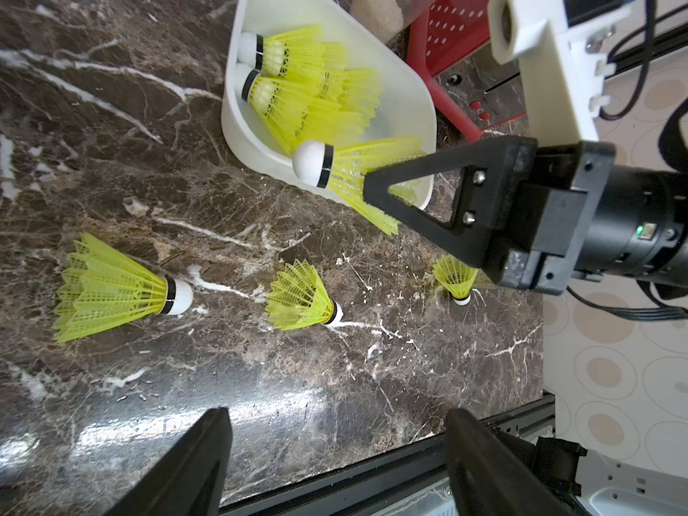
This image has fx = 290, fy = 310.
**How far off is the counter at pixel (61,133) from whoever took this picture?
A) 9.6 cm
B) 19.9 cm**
B

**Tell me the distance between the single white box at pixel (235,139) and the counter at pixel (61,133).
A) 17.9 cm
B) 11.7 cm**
B

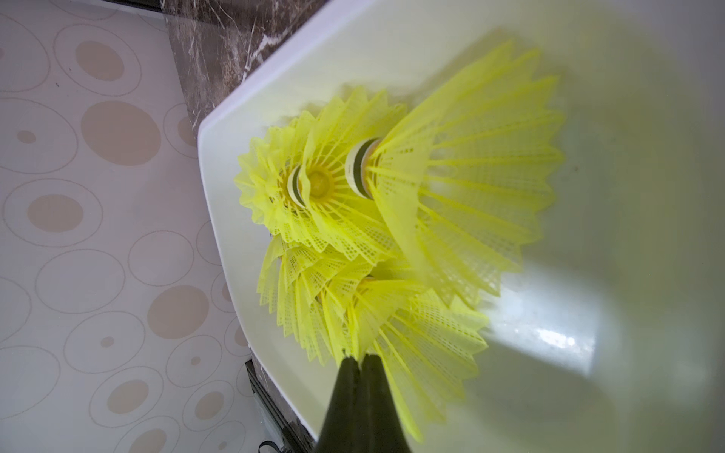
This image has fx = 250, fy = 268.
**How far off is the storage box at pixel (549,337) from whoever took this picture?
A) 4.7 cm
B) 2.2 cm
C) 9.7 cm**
C

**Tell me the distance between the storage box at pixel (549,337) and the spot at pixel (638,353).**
2.3 cm

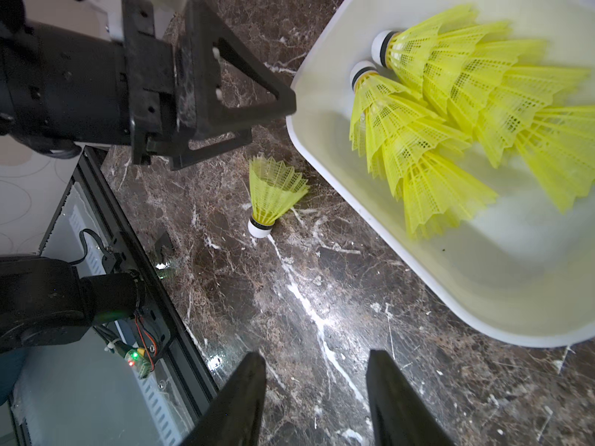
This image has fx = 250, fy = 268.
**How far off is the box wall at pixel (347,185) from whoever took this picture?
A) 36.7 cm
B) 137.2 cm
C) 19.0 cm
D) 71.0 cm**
C

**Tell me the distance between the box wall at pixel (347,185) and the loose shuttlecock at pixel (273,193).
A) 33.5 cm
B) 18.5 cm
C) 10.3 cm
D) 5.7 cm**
C

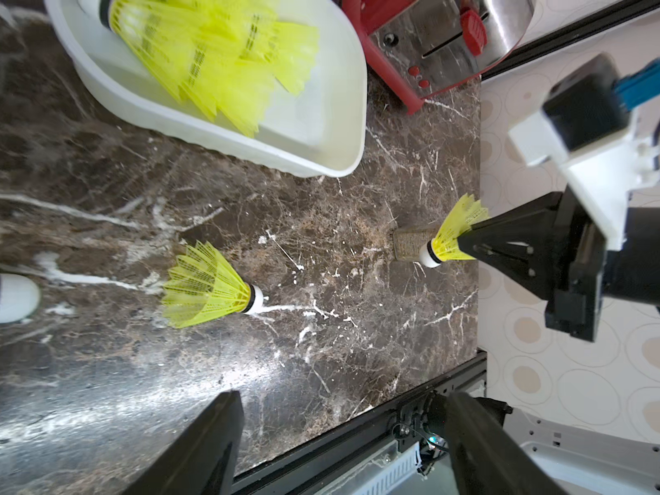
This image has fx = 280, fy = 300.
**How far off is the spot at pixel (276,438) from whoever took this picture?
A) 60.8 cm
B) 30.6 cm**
B

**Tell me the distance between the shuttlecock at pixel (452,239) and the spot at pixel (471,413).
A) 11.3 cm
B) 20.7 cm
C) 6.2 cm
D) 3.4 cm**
B

